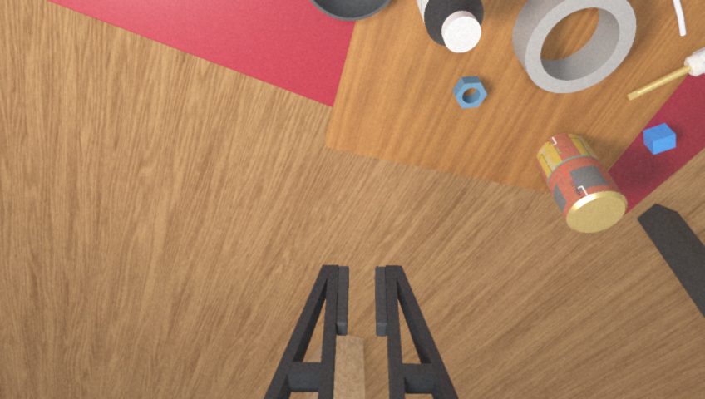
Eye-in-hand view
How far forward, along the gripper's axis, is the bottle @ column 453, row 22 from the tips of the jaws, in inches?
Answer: 11.8 inches
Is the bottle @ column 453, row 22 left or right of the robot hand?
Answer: right
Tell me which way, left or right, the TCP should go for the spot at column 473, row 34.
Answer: right
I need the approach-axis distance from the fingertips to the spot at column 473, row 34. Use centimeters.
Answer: 30.0 centimeters
